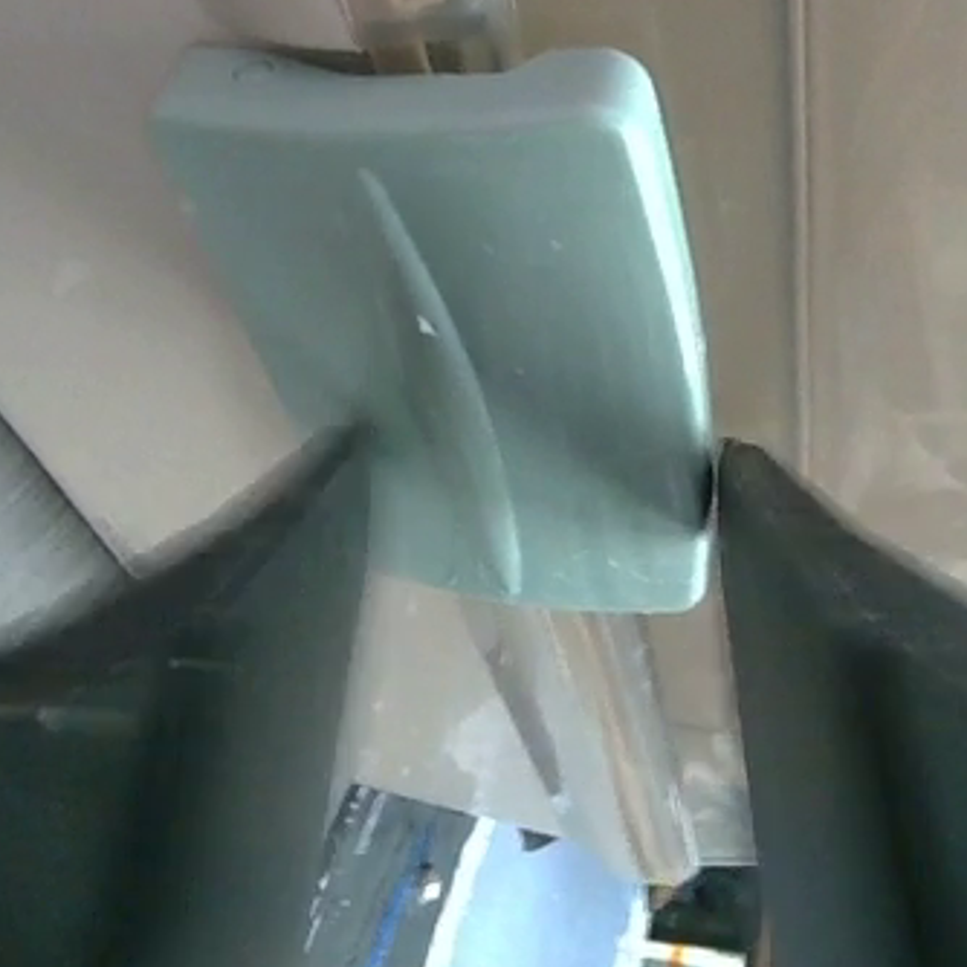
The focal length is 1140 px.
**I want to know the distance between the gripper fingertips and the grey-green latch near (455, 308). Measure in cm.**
3.5

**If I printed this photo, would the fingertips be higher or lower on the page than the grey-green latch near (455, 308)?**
lower

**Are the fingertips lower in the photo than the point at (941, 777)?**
no

